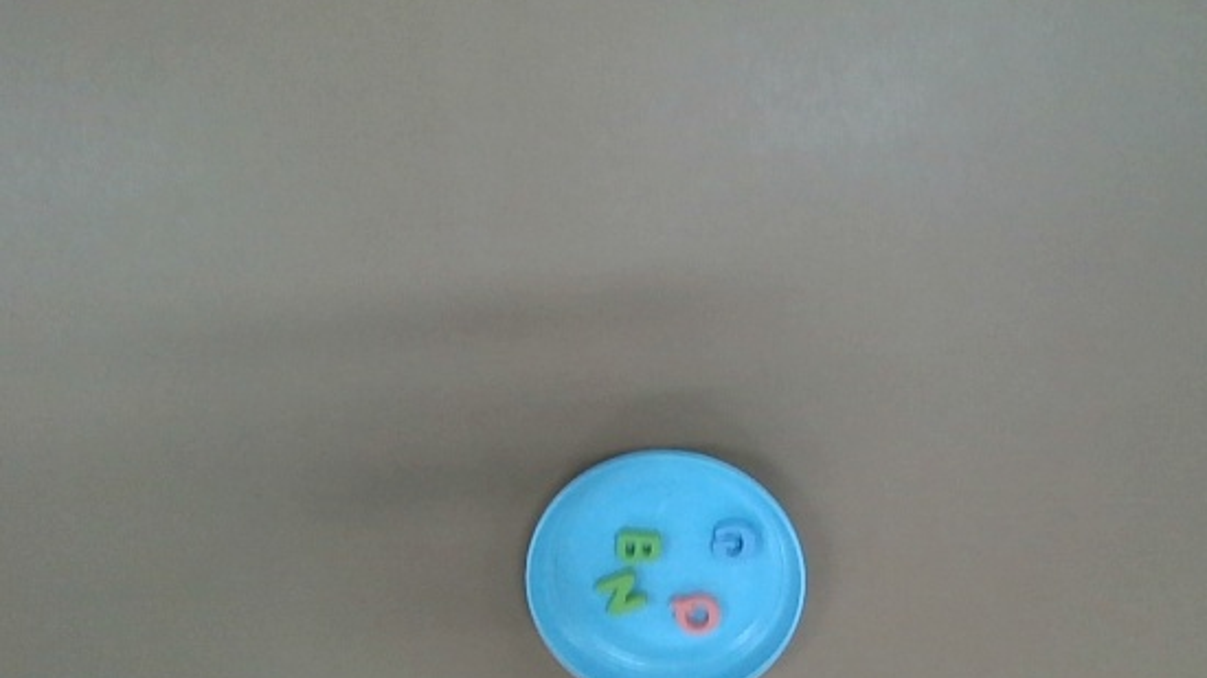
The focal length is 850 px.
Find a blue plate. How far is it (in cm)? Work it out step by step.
Pixel: (666, 562)
Opposite edges: (527, 578), (804, 578)
Apparent span = 804 - 527 = 277 px
Real span ≈ 19.7 cm
Depth = focal length * real span / apparent span = 850 * 19.7 / 277 = 60.5 cm
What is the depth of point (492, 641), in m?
0.640
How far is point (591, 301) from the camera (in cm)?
56.9
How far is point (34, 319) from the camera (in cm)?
57.4
